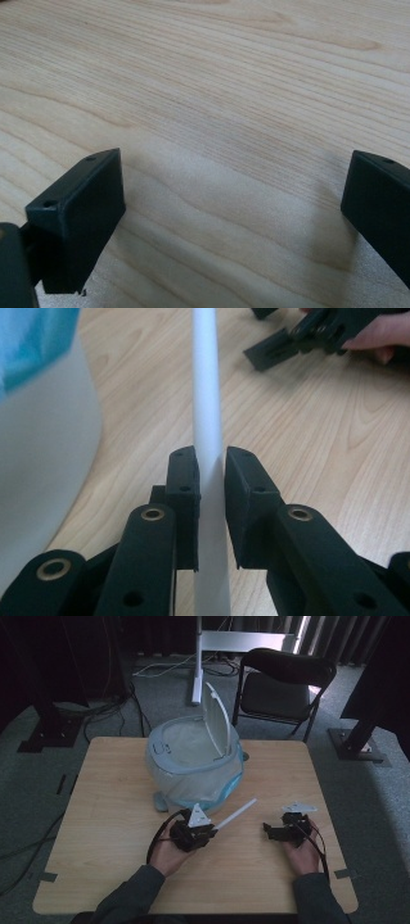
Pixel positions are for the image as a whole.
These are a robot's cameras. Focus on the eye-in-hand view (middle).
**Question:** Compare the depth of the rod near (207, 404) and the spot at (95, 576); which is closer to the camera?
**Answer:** the spot at (95, 576)

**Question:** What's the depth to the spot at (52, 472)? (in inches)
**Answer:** 6 in

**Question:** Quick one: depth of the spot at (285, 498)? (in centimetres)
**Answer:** 19 cm

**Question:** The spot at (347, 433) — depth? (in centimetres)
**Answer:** 22 cm

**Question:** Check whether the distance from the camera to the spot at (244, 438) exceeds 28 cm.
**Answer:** no

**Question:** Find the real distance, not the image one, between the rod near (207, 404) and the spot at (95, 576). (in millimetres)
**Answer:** 76 mm

